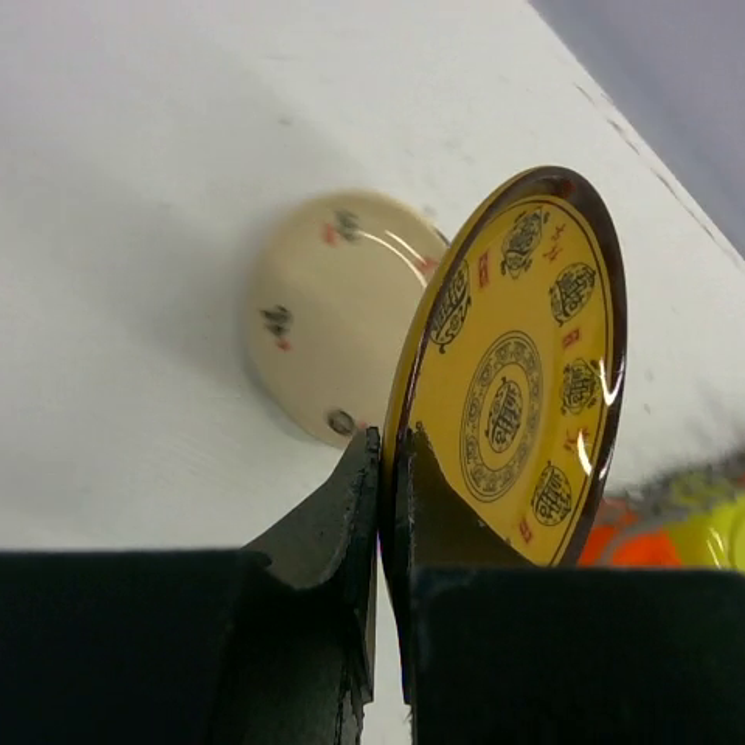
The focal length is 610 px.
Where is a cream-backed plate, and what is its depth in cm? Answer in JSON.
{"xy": [343, 270], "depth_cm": 36.1}
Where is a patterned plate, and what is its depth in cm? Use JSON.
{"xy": [509, 376], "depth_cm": 20.6}
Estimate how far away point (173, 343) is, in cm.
31.4
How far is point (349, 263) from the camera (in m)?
0.362
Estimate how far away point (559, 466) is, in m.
0.241
